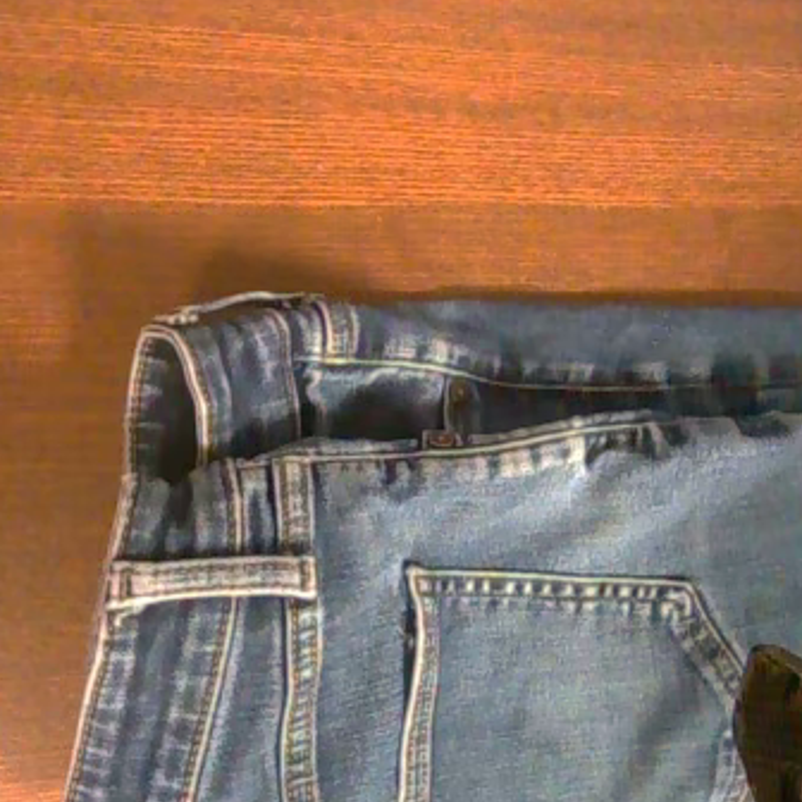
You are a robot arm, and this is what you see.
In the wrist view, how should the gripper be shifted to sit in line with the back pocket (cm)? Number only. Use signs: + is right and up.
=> 7.6, -16.5
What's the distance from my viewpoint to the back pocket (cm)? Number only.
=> 28.7
